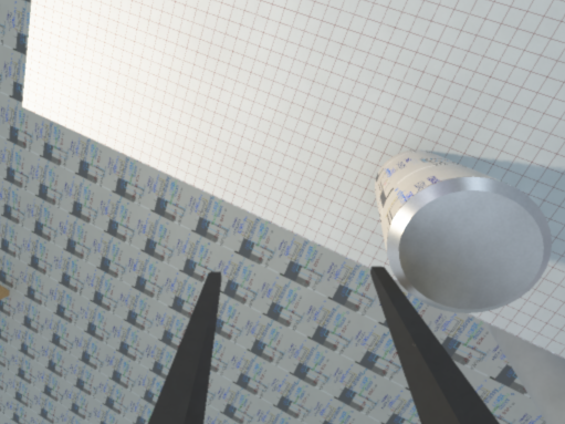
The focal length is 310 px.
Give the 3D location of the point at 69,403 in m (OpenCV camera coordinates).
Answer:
(-1.246, 1.112, 1.800)

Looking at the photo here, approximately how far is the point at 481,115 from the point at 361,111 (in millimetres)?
79

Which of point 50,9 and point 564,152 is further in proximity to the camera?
point 50,9

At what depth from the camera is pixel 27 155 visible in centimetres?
140.6

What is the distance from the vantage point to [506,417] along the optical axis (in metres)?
1.19

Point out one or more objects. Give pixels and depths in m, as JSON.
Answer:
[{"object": "can", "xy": [459, 234], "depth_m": 0.115}]

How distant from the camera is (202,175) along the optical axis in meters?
0.28

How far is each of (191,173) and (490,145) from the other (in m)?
0.23

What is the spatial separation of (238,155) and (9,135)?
1.71 metres

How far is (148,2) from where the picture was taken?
0.25 metres

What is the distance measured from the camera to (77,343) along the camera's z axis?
165.0 centimetres

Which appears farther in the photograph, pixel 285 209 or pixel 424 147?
pixel 285 209

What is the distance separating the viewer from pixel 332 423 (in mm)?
1379

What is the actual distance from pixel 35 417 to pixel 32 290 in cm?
93.2

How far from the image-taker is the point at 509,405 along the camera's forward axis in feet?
3.85

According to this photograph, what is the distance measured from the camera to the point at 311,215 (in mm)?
266

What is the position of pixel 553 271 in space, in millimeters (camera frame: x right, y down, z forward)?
(192, 42, 235)
